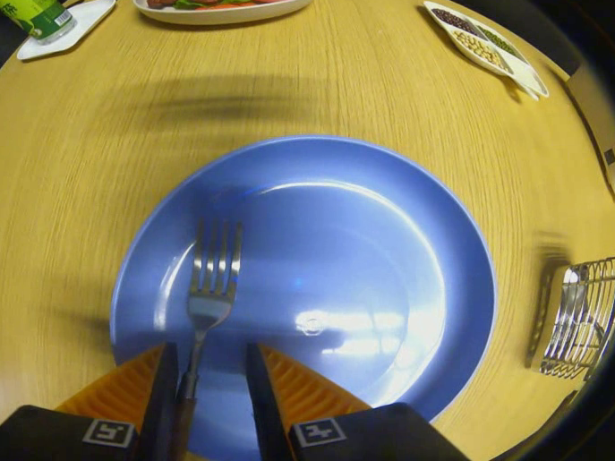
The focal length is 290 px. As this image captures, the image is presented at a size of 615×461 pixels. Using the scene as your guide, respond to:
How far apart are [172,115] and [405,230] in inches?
7.00

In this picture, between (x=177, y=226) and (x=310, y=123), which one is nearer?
(x=177, y=226)

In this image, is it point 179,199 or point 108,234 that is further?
point 108,234

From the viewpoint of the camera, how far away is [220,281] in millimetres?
148

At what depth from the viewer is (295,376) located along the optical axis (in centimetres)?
10.8

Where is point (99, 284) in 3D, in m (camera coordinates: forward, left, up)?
(0.149, 0.129, -0.040)

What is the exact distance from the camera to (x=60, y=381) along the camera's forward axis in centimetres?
12.9

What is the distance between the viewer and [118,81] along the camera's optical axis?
0.602 feet

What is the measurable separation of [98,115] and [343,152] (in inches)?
7.54

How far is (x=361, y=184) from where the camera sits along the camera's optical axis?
16.7cm

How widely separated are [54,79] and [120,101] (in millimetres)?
127

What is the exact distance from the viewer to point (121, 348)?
114mm

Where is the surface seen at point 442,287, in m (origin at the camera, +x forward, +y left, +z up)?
(0.160, -0.083, -0.037)

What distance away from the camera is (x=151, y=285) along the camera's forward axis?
134 mm

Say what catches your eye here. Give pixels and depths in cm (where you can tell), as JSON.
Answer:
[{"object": "metal fork", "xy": [210, 278], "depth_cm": 14.7}, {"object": "green bottle", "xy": [27, 2]}, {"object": "round wooden table", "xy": [39, 199], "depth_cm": 15.5}, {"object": "blue plate", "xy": [397, 260], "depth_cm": 16.2}, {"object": "wire cutlery holder", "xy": [586, 319]}]

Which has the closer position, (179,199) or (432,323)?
(179,199)

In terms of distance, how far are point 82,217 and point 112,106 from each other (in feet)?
0.36

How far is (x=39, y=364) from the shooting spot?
12.9 cm
